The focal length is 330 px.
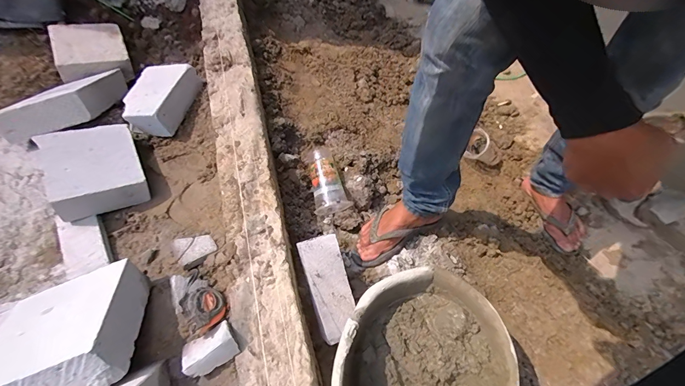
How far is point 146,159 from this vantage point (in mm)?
777

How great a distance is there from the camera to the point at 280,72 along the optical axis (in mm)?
1000

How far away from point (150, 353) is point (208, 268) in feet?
0.510

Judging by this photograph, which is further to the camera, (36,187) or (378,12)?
(378,12)

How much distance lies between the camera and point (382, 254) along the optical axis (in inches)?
27.73

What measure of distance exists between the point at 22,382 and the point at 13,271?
32.4cm

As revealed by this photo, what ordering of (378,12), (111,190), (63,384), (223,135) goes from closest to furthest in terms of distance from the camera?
(63,384) < (111,190) < (223,135) < (378,12)

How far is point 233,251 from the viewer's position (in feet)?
2.043

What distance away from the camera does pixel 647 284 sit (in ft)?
2.704

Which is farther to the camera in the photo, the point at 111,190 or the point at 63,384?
the point at 111,190

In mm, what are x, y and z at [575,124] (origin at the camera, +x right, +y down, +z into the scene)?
(242, -71, 343)

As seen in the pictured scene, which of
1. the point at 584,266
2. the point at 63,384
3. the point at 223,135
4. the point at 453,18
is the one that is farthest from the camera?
the point at 584,266

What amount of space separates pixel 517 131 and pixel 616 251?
45.0cm

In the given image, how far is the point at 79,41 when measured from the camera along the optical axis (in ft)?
3.123

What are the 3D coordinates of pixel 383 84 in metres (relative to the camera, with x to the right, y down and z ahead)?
(0.144, -0.379, 1.151)

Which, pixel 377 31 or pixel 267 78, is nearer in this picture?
pixel 267 78

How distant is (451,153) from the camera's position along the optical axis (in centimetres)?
57.8

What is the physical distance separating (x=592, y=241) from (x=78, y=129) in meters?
1.290

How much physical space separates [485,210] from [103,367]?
84.5 centimetres

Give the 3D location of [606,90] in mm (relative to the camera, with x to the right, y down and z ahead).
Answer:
(261, -101, 326)

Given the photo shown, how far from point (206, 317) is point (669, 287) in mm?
1058

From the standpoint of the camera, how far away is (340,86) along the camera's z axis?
1.031m

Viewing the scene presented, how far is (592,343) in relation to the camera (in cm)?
69.2
